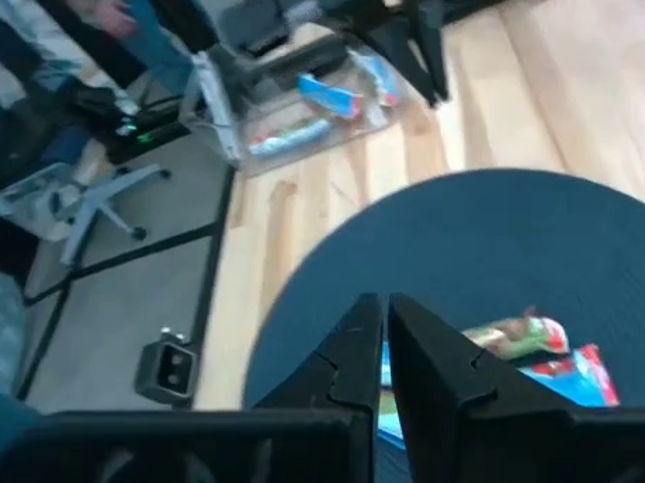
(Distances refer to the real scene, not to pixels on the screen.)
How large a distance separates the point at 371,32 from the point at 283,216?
0.300 metres

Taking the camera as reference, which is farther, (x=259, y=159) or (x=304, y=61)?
(x=304, y=61)

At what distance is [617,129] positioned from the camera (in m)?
0.384

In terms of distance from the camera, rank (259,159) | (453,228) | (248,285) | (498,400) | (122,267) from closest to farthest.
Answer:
(498,400) < (453,228) < (248,285) < (259,159) < (122,267)

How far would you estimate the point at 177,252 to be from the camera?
2.004 metres

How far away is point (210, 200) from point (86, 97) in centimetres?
141.3

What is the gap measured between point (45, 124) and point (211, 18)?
1587 millimetres

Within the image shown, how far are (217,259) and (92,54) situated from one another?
3014 millimetres

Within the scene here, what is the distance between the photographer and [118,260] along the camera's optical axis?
7.170ft

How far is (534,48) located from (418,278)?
302mm

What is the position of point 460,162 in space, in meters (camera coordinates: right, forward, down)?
(0.137, 0.449, -0.079)

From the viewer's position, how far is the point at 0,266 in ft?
7.521

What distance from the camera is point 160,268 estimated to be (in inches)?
78.64

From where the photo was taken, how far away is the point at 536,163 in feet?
1.328

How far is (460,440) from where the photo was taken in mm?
61

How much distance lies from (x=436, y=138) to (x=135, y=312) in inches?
67.94

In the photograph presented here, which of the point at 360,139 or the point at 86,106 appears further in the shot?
the point at 86,106

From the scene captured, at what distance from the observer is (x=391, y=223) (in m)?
0.443

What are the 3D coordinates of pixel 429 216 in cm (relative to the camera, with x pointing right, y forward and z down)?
(10.1, 42.7, -2.3)

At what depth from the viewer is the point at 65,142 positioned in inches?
74.30

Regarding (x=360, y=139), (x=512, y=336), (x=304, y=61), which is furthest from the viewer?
(x=304, y=61)

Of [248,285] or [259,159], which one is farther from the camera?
[259,159]

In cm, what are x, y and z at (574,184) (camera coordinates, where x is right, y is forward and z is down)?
(21.2, 37.2, -4.8)
